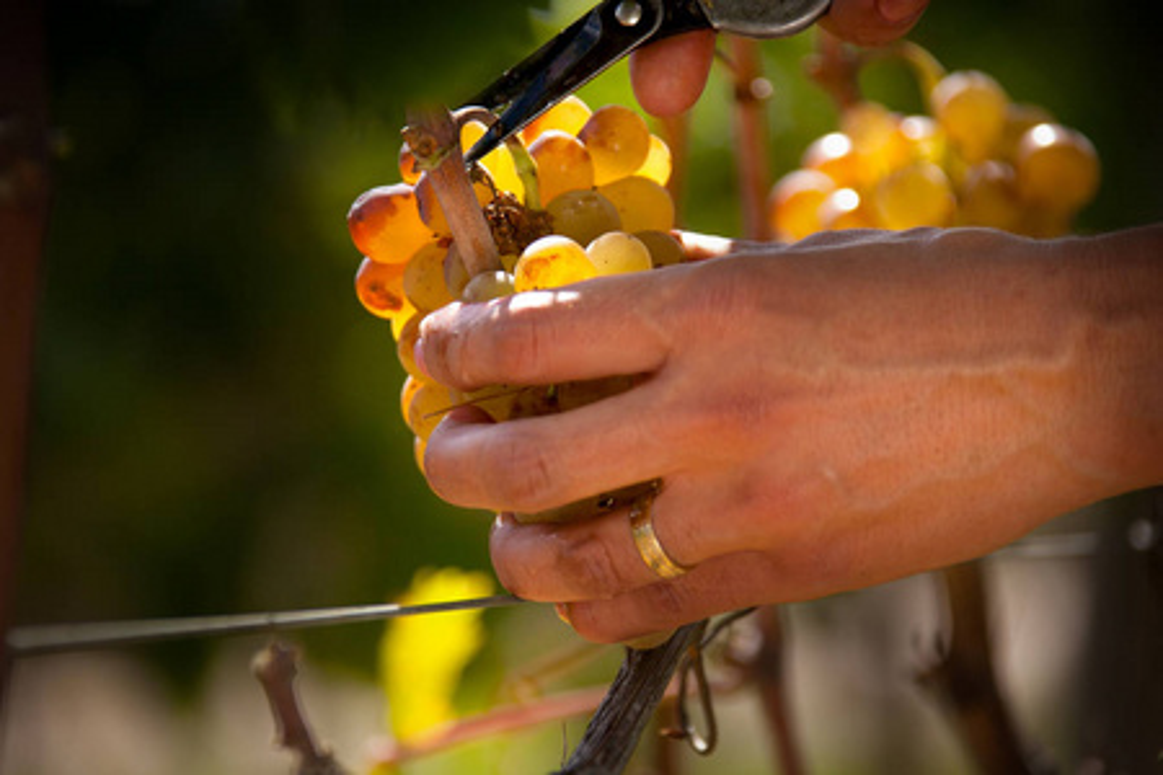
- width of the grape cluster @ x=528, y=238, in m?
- My estimate is 0.081m.
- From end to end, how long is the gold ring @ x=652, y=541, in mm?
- That's around 18mm.
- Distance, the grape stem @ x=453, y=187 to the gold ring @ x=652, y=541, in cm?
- It comes to 9.2cm.
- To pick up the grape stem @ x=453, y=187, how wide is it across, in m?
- About 0.008m across.
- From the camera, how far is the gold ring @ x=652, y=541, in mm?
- Around 392mm.
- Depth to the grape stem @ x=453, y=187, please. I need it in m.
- The grape stem @ x=453, y=187 sits about 0.395m away.
